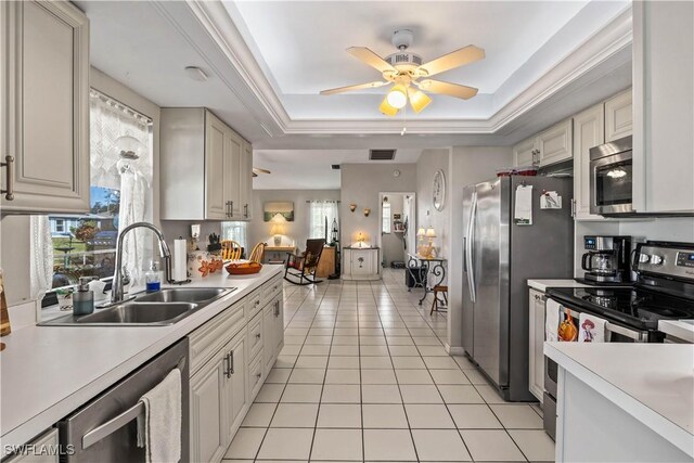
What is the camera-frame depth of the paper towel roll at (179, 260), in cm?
235.4
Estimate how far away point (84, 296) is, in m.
1.53
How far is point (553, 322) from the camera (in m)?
2.09
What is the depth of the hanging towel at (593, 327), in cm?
173.5
